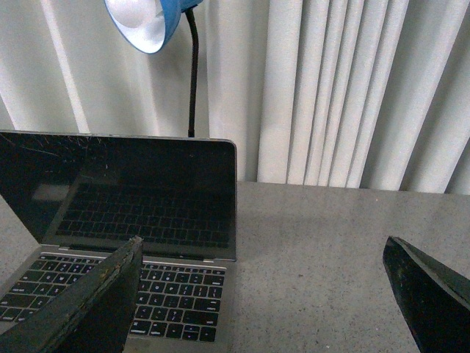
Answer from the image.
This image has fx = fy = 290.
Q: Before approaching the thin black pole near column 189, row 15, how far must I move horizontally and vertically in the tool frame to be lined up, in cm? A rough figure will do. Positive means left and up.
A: [7, 7]
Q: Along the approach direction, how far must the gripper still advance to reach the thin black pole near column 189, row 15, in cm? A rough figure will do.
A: 40
